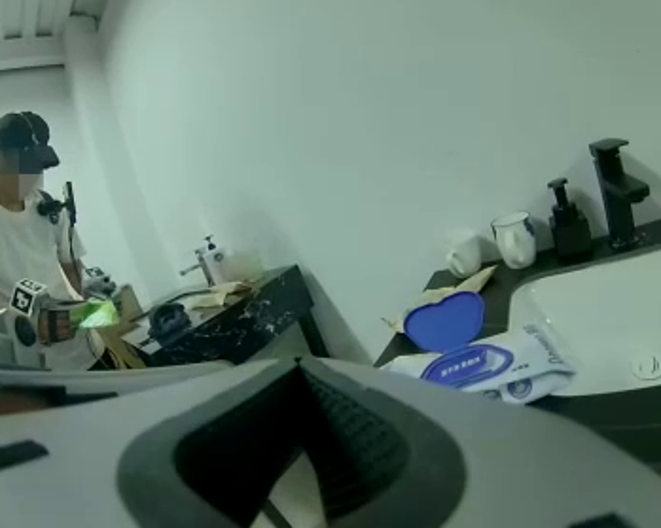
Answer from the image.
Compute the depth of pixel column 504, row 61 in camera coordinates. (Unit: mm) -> around 408 mm
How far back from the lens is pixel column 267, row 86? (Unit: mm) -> around 702 mm
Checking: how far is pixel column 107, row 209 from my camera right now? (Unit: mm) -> around 1372 mm
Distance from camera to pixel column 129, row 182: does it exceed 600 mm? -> yes
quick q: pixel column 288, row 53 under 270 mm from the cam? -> no
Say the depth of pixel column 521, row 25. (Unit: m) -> around 0.359 m
